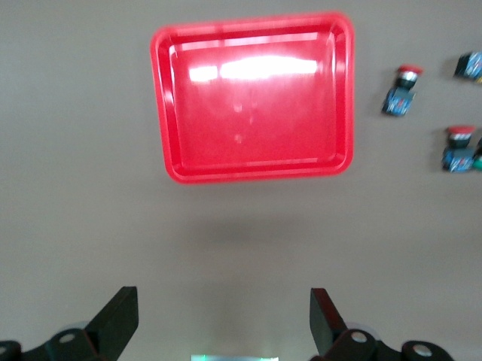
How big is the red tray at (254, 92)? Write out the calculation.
Real size ~ 32.8 cm
Edge pixels: (158, 104), (352, 92)
Size in pixels = sqrt((352 - 158)**2 + (104 - 92)**2) = 194 px
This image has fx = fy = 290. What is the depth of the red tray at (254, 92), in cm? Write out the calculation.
Distance = focal length * real size / size in pixels = 290 * 32.8 / 194 = 49.0 cm
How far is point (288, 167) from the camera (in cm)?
52.9
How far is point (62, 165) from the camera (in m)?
0.551
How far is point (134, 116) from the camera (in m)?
0.526
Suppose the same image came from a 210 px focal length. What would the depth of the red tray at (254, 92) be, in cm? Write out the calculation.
Distance = focal length * real size / size in pixels = 210 * 32.8 / 194 = 35.5 cm
